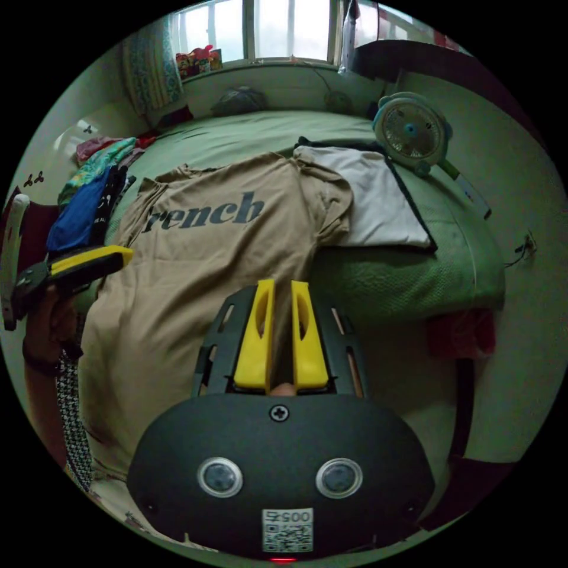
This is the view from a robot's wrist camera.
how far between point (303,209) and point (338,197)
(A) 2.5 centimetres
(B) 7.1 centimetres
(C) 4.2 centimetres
(B) 7.1 centimetres
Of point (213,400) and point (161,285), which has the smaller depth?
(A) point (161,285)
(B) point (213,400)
(B) point (213,400)
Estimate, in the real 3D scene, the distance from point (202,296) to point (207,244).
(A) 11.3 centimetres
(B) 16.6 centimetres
(A) 11.3 centimetres
